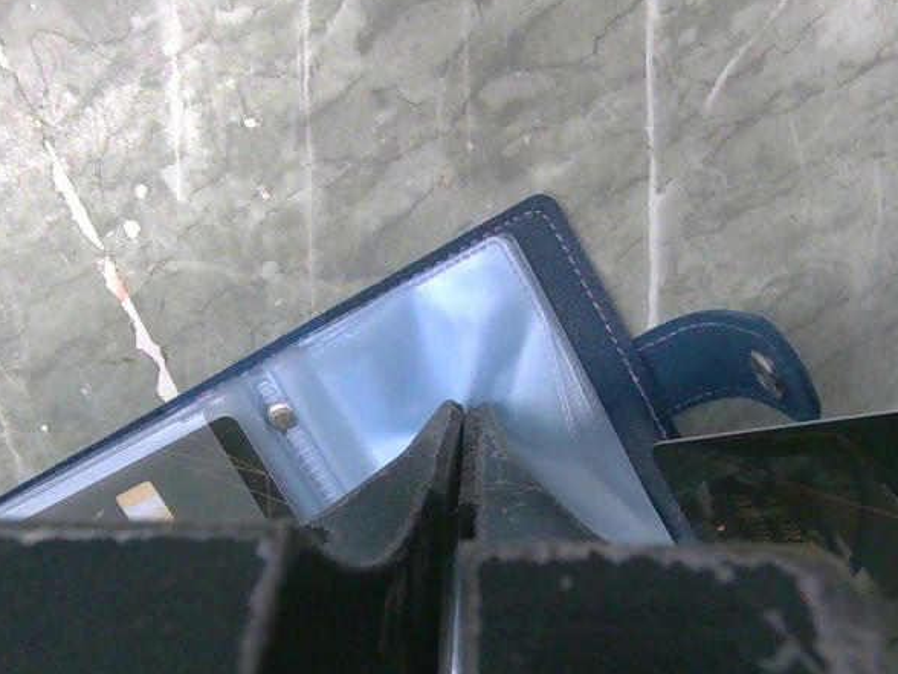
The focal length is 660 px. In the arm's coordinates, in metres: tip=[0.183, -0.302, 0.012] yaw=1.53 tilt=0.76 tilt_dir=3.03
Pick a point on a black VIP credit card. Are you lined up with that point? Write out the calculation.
Black VIP credit card: at (865, 486)
Going straight down, the gripper lands at: (465, 407)
Offset right in the picture ≈ 0.065 m
Offset up in the picture ≈ -0.001 m
Picture right, in the arm's axes = (cos(yaw), sin(yaw)) = (cos(1.53), sin(1.53)) = (0.041, 0.999)
Picture up, in the arm's axes = (-sin(yaw), cos(yaw)) = (-0.999, 0.041)
Move = offset right · picture right + offset up · picture up = 0.065 · (0.041, 0.999) + (-0.001) · (-0.999, 0.041) = (0.004, 0.065) m
Goal = tip + move = (0.183, -0.302) + (0.004, 0.065) = (0.187, -0.237) m
Distance to move = √(0.004² + 0.065²) = 0.065 m
Lined up (within 0.02 m)? 0.065 ≥ 0.02, so no
